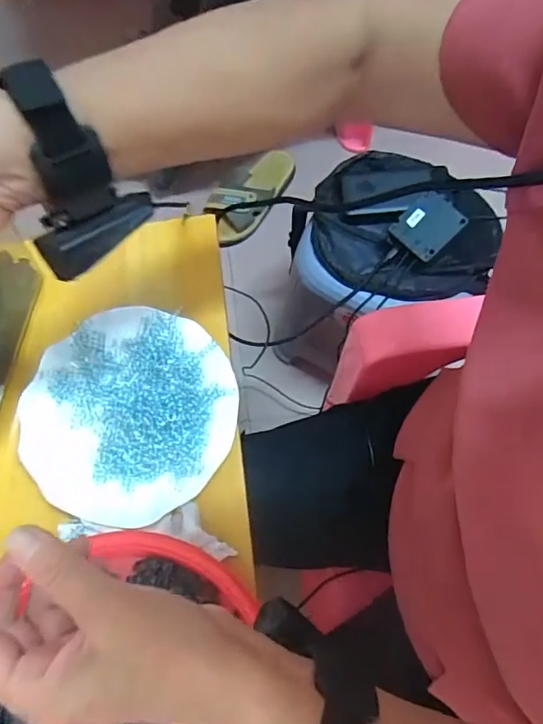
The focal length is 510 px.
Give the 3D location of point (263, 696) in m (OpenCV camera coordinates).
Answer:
(-0.003, 0.138, 0.210)

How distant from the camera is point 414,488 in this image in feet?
1.474

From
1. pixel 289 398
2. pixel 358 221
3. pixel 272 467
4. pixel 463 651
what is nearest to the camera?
pixel 463 651

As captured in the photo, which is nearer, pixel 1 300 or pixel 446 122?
pixel 446 122

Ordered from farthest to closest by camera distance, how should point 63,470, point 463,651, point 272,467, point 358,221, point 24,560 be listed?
point 358,221 → point 272,467 → point 63,470 → point 463,651 → point 24,560

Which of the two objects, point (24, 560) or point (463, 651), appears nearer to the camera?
point (24, 560)

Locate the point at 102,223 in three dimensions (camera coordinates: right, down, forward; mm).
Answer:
(-98, -81, 297)

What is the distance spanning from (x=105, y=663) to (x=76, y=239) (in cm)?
21.5

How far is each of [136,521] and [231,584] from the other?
3.54 inches

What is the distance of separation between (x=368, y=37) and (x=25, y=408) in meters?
0.382

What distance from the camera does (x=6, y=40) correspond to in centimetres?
140.8

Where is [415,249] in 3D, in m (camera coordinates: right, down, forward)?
(0.190, -0.148, 0.674)

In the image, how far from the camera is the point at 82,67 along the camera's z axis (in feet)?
0.823

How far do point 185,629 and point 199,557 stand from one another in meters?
0.185

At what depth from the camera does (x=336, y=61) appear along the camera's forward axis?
285mm

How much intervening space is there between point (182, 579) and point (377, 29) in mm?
396

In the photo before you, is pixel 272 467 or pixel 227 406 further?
pixel 272 467

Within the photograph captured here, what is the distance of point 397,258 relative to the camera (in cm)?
70.6

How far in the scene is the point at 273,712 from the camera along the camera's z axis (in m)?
0.209

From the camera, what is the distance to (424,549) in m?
0.434

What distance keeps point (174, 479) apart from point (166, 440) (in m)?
0.033

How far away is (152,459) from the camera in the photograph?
428 millimetres

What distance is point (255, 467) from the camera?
20.71 inches
